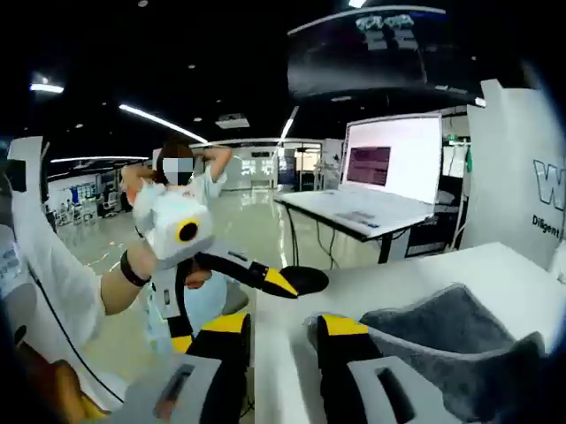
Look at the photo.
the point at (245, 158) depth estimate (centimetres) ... 607.3
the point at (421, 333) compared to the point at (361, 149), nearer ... point at (421, 333)
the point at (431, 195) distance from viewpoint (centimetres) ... 33.7
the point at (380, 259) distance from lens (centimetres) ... 59.4
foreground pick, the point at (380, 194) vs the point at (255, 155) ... point at (380, 194)
